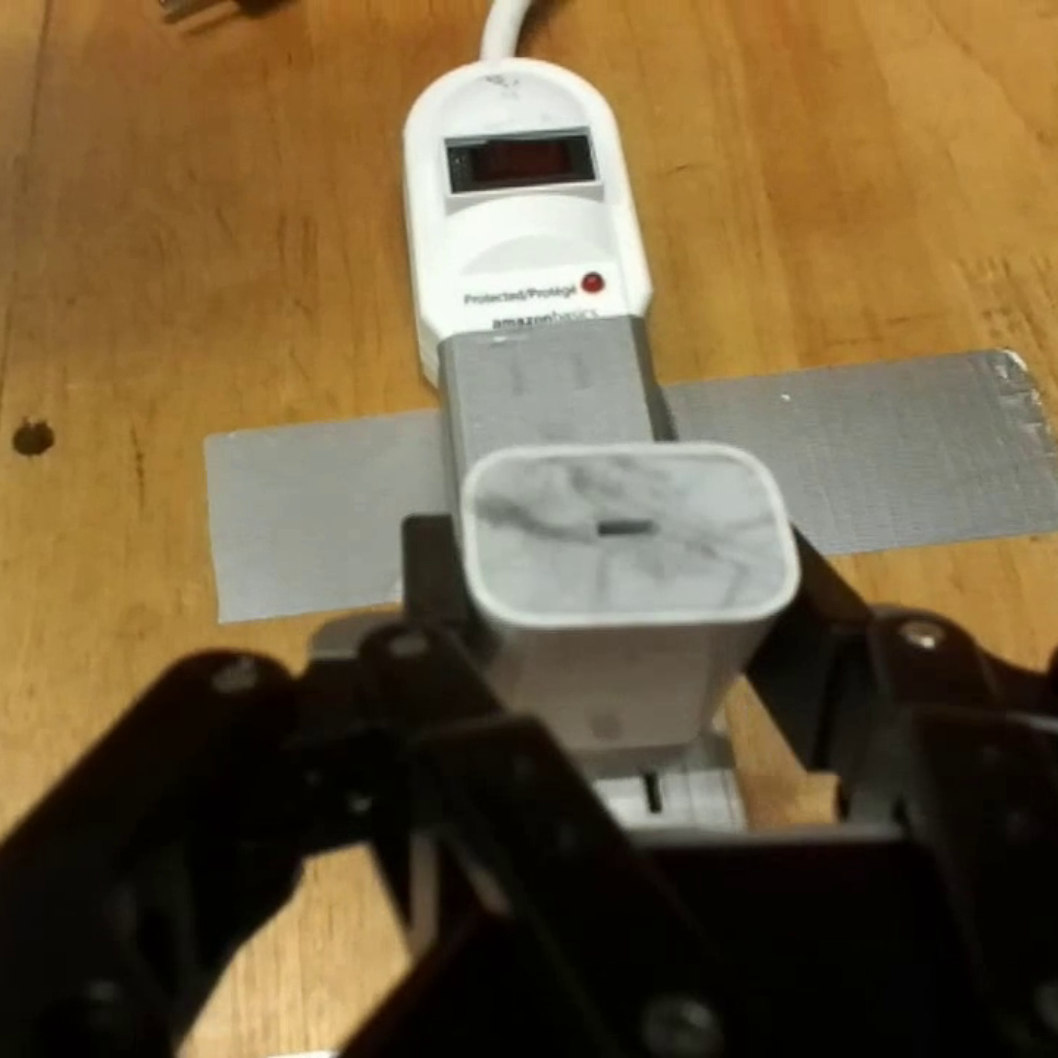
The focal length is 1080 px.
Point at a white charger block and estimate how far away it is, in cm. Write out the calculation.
Location: (628, 538)
Opposite edges: (475, 601), (794, 594)
Apparent size = √((794 - 475)² + (601 - 594)²) = 319 px
Actual size ≈ 4.1 cm
Distance from the camera = focal length × actual size / apparent size = 1080 × 4.1 / 319 = 13.9 cm
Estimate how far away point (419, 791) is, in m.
0.104
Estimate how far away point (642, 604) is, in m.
0.137
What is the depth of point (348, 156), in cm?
28.5
